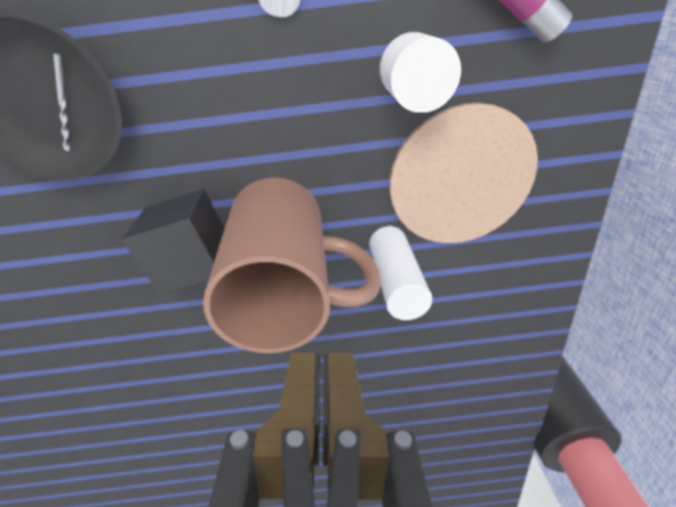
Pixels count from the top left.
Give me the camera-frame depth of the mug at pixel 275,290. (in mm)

Approximately 271mm.

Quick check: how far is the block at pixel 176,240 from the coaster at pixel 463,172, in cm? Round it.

Approximately 20cm.

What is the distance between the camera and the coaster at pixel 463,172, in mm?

Approximately 281mm.

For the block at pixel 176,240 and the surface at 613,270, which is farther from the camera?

The surface at 613,270.

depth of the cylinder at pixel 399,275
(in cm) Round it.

Approximately 25cm.

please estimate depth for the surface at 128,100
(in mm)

Approximately 239mm.

